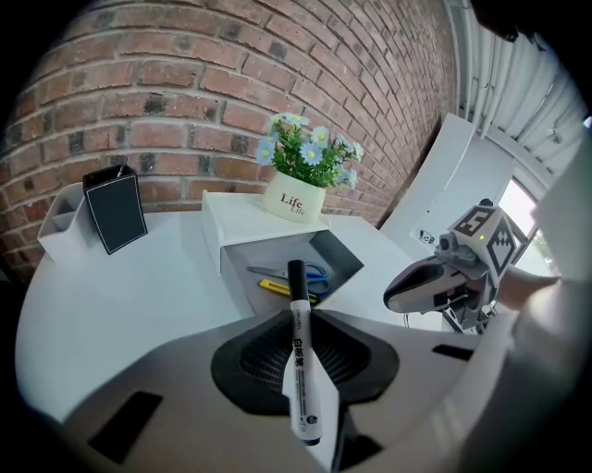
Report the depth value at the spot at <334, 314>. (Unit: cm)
9.5

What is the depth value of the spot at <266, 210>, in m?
0.265

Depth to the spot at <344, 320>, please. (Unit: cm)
8.3

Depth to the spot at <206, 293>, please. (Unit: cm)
17.1

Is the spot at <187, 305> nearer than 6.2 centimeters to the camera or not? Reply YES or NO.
NO.

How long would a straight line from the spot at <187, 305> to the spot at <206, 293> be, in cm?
3.2

